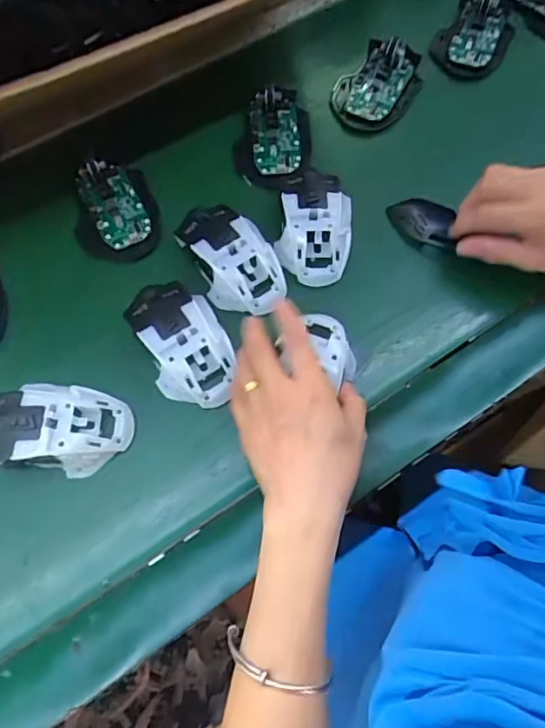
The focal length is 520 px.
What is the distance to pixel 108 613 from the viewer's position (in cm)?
35.5

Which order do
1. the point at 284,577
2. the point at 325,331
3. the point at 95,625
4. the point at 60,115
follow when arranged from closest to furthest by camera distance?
the point at 284,577 < the point at 95,625 < the point at 325,331 < the point at 60,115

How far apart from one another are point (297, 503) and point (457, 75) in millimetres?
480

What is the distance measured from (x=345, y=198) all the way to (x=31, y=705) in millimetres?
443

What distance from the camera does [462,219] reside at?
1.417 feet

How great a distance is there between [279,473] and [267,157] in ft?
1.038

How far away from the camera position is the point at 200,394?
0.404m

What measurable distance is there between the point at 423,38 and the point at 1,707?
37.29 inches

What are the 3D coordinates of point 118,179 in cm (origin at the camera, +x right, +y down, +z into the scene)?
(-14.4, -17.3, 48.5)

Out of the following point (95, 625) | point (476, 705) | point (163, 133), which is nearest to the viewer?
point (476, 705)

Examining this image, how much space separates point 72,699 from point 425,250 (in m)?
0.434

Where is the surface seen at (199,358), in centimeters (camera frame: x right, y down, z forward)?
(-5.7, -0.4, 40.1)

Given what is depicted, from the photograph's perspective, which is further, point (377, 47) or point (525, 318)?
point (377, 47)

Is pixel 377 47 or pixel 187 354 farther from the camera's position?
pixel 377 47

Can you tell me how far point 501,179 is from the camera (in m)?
0.408

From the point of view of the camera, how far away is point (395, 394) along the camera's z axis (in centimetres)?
41.5

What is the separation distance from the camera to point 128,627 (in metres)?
0.354

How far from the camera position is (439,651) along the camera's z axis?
0.233m

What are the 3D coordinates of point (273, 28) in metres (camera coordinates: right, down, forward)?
(0.001, -0.370, 0.572)

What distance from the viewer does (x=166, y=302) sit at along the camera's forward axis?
0.421 metres

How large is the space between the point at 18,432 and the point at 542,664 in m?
0.340

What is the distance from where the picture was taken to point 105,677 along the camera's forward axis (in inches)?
13.56
